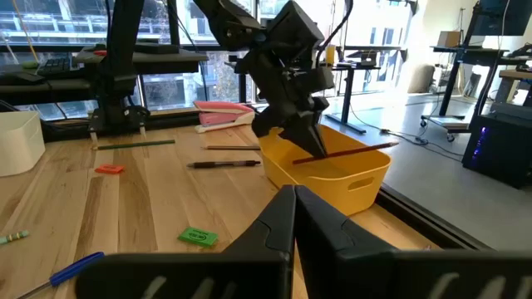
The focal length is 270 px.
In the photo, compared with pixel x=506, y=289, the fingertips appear higher.
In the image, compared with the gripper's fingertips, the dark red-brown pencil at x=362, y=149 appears higher.
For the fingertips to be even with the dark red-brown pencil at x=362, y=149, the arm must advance 31.9 centimeters.
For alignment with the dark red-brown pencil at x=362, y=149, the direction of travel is right.
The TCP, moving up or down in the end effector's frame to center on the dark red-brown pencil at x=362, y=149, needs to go 10.0 centimeters down.
